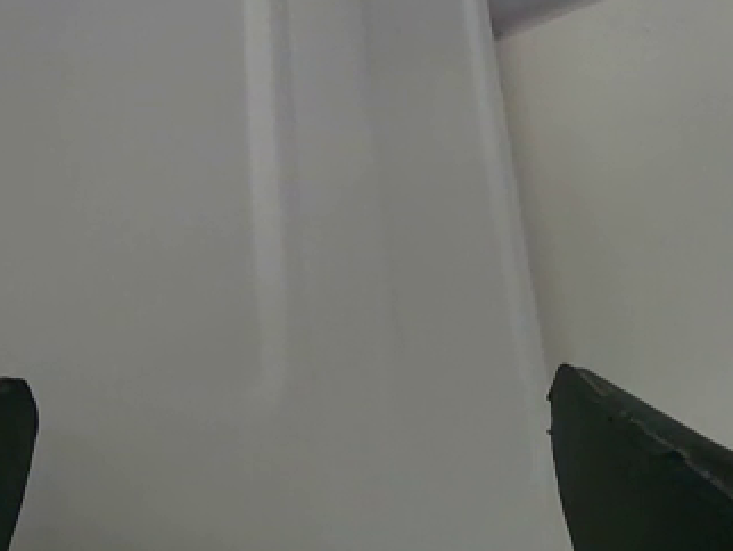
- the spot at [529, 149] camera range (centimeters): 59
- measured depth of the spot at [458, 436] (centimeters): 34
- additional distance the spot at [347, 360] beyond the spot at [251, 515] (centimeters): 6
